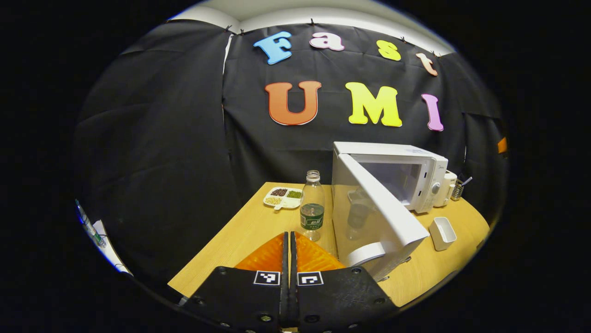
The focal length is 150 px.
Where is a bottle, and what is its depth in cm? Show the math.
Position in the image: (312, 192)
Endpoints: (300, 205), (324, 206)
Apparent size = sqrt((324 - 300)^2 + (206 - 205)^2) = 24 px
True size ≈ 5.3 cm
Distance from the camera = focal length * true size / apparent size = 150 * 5.3 / 24 = 33.1 cm
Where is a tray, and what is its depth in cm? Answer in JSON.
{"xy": [286, 202], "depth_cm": 52.6}
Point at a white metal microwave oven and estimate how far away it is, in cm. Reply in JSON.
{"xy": [388, 176], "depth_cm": 51.9}
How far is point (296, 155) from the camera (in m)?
0.75
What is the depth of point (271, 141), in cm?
74.7
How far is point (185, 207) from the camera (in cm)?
54.6
